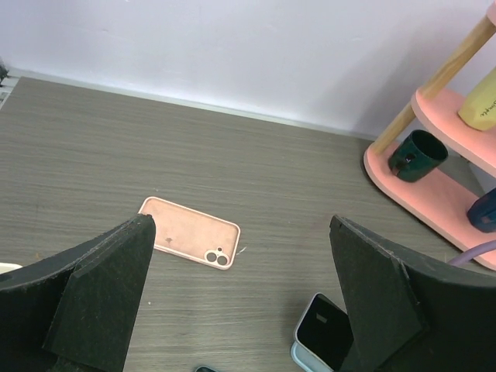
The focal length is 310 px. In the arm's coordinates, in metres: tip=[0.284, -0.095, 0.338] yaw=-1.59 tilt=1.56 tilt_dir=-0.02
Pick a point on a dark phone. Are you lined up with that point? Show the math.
Dark phone: pixel (322, 332)
Spot straight below the gripper: (173, 352)
Error right in the picture ~ 0.201 m
Error up in the picture ~ 0.029 m
Picture right, in the arm's axes = (cos(yaw), sin(yaw)) = (cos(-1.59), sin(-1.59)) = (-0.019, -1.000)
Picture up, in the arm's axes = (-sin(yaw), cos(yaw)) = (1.000, -0.019)
Move = error right * picture right + error up * picture up = 0.201 * (-0.019, -1.000) + 0.029 * (1.000, -0.019) = (0.025, -0.202) m
New position = tip + move = (0.284, -0.095) + (0.025, -0.202) = (0.309, -0.297) m
Length of the move = sqrt(0.025**2 + (-0.202)**2) = 0.204 m
Lined up (within 0.02 m)? 0.204 >= 0.02, so no
